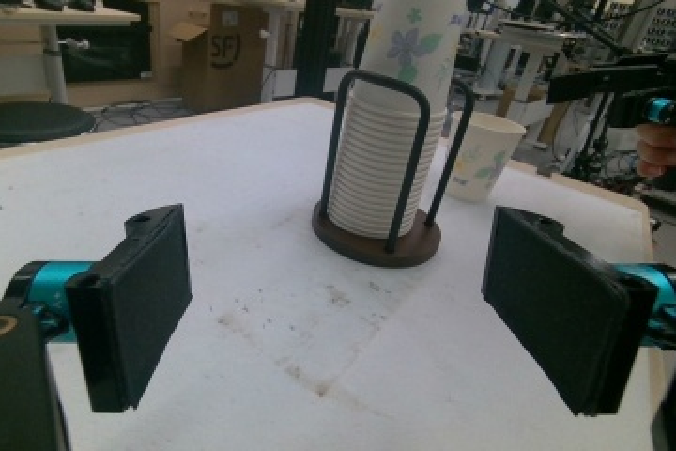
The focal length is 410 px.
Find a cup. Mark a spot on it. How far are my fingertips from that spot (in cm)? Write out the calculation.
Where the fingertips would meet: at (335, 252), depth ≈ 11.4 cm
Cup: at (494, 134), depth ≈ 38.6 cm
Forward = object depth − fingertip depth = 38.6 − 11.4 = 27.2 cm
Right of the fingertips ≈ 17.5 cm
Down from the fingertips ≈ -9.4 cm
Straight-line distance = √(forward² + right² + down²) = √(27.2² + 17.5² + (-9.4)²) = 33.7 cm
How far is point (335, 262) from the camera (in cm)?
30.3
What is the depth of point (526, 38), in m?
2.38
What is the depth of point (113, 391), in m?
0.07
